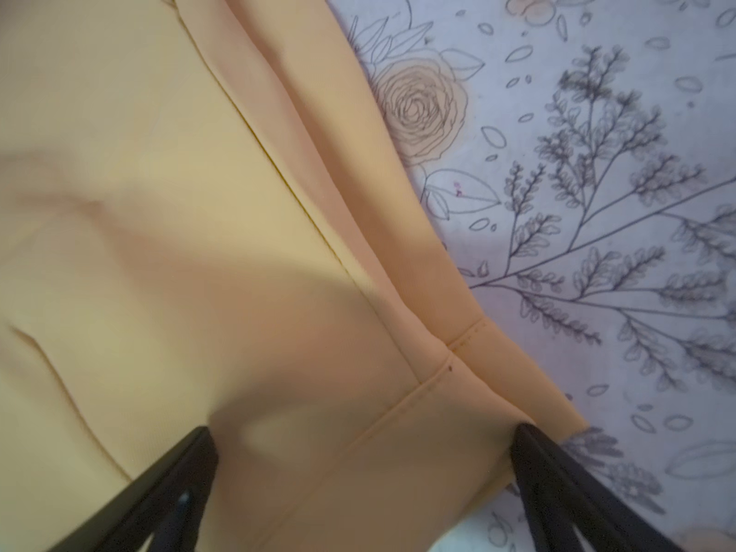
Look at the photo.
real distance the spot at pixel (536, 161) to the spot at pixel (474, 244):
1.3 inches
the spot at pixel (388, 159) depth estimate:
4.4 inches
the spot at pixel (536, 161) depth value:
4.1 inches
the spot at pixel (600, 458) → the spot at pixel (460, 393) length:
1.8 inches
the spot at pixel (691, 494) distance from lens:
3.6 inches
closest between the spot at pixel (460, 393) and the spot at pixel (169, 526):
The spot at pixel (169, 526)
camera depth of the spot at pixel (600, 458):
3.8 inches
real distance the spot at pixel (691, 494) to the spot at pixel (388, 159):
5.2 inches
